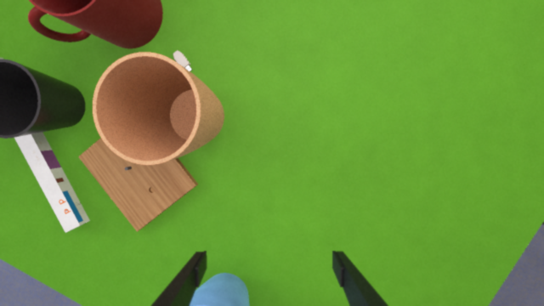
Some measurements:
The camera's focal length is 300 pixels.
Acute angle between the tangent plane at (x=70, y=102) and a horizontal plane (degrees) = 81
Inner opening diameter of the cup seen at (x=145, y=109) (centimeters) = 9
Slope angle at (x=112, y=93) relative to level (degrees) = 88
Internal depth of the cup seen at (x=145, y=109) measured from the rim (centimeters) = 13
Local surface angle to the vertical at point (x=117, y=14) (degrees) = 0
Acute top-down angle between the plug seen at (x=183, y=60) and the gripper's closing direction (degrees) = 54
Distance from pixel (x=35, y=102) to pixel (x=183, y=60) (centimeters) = 20
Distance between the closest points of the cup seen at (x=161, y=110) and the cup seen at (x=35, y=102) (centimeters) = 10
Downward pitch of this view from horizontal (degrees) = 84
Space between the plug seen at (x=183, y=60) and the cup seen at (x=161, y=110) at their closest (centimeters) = 2
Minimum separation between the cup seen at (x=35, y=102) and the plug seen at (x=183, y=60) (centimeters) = 14
